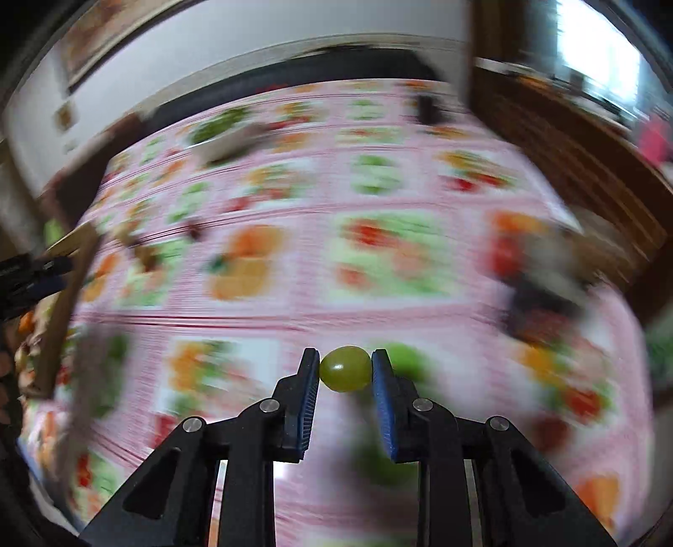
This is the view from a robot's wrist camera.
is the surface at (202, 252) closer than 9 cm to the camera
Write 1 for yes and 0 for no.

0

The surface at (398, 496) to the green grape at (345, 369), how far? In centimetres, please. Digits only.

7.8

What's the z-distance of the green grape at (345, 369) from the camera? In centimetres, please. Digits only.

11.7

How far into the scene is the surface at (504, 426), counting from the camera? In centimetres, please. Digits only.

6.0

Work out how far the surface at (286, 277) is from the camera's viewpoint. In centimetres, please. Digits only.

19.8

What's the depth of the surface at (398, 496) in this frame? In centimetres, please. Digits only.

10.2

